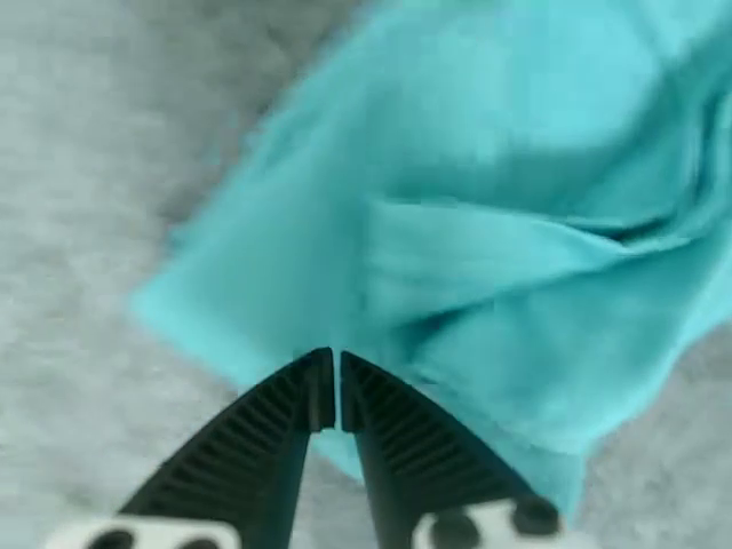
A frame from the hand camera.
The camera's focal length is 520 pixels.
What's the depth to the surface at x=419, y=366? 148 millimeters or so.
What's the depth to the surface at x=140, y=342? 162 millimeters or so.
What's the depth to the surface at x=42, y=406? 169 millimeters or so.
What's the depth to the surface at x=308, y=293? 148 millimeters or so.
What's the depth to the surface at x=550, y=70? 131 millimeters or so.
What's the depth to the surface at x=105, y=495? 178 millimeters or so.
